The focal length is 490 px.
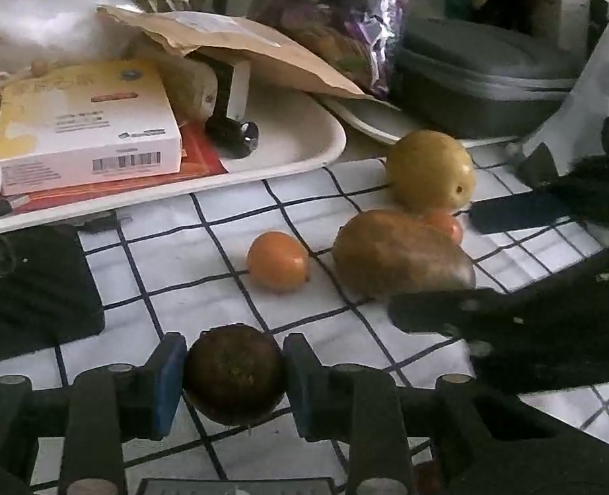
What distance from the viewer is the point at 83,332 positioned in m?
0.20

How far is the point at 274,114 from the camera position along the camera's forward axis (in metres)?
0.36

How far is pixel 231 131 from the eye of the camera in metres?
0.32

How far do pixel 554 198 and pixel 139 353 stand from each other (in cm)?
20.5

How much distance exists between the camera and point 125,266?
23.4 cm

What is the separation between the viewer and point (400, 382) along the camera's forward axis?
215 millimetres

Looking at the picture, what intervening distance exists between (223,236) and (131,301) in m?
0.07

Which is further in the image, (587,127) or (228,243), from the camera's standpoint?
(587,127)

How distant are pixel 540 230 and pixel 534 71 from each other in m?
0.14

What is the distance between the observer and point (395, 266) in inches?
9.02

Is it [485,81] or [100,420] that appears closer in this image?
[100,420]

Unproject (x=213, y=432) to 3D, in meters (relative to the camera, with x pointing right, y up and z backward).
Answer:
(-0.034, -0.072, -0.180)

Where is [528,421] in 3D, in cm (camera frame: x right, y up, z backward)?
(4.2, -3.2, -8.0)

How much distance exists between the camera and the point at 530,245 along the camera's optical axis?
0.31 metres

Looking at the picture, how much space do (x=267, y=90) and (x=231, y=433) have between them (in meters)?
0.28

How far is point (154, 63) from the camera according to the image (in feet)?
1.04

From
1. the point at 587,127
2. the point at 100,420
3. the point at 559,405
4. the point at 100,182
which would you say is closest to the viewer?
the point at 100,420

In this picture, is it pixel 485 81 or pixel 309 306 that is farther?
pixel 485 81

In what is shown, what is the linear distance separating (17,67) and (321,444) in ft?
0.98

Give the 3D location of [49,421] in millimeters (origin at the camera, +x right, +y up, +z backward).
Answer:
(-49, -35, -83)

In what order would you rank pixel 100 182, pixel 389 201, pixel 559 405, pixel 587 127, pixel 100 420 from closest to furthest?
pixel 100 420, pixel 559 405, pixel 100 182, pixel 389 201, pixel 587 127

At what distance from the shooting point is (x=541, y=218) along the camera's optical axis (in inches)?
8.75

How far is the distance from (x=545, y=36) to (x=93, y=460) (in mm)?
581
